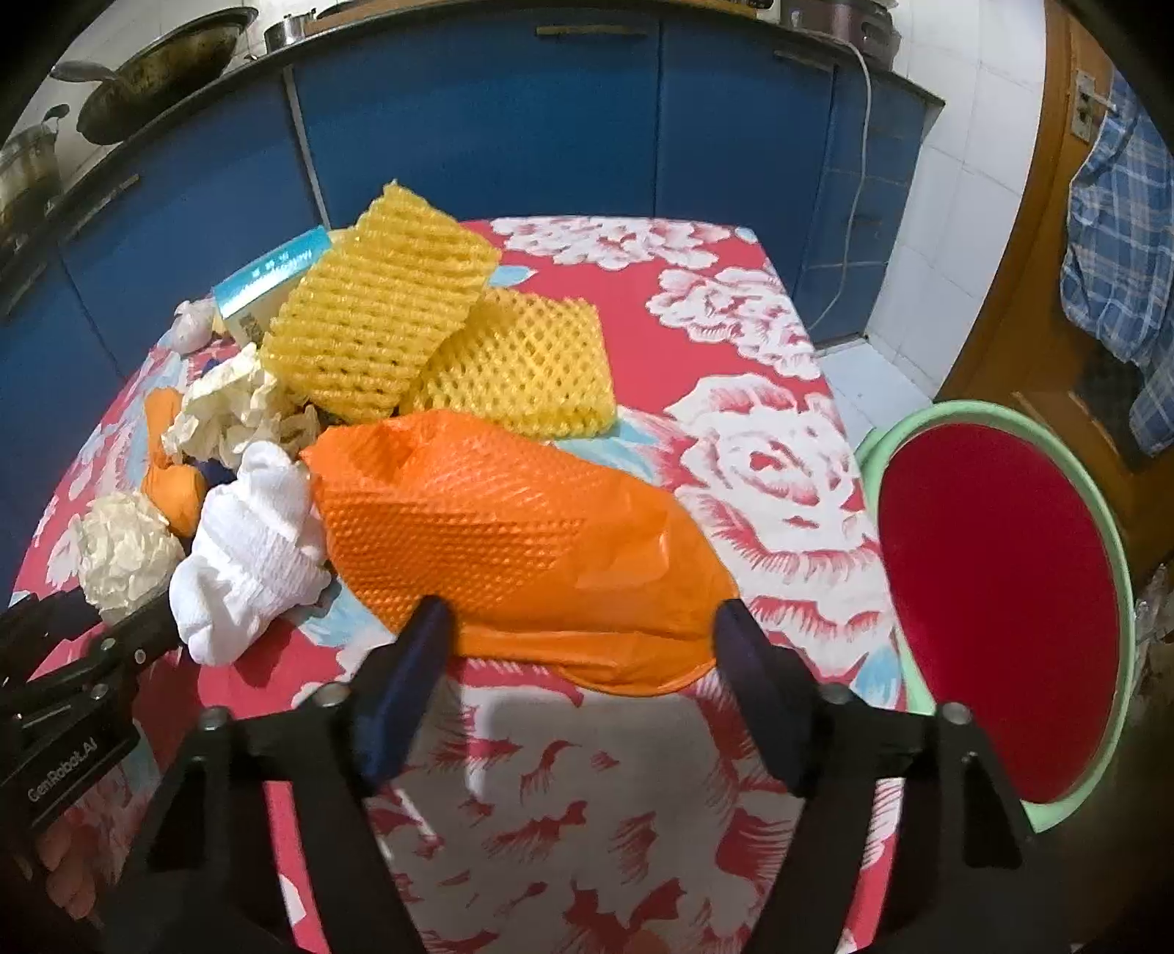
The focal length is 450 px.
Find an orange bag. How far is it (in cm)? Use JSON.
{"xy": [513, 535], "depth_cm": 10.2}
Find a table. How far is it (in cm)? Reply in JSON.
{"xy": [587, 807], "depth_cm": 9.5}
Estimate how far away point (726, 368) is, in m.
0.194
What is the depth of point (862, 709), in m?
0.064
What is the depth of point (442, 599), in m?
0.108
